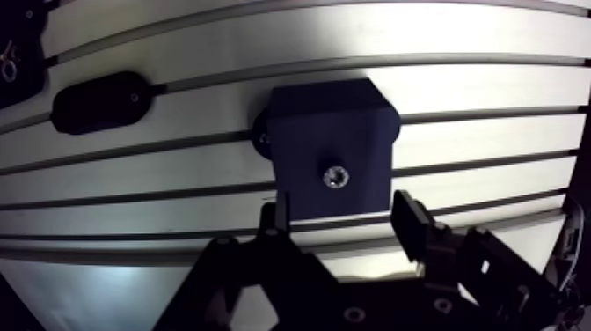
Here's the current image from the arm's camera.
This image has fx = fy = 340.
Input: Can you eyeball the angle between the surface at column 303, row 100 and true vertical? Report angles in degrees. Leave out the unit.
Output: 1
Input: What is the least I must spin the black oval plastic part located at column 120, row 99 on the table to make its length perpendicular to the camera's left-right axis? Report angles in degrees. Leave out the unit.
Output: 84
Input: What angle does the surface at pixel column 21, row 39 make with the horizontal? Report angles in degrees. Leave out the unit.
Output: 10
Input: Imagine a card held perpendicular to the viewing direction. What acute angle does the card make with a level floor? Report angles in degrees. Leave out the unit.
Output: 28
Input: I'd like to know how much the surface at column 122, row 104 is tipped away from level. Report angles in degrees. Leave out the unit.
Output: 10
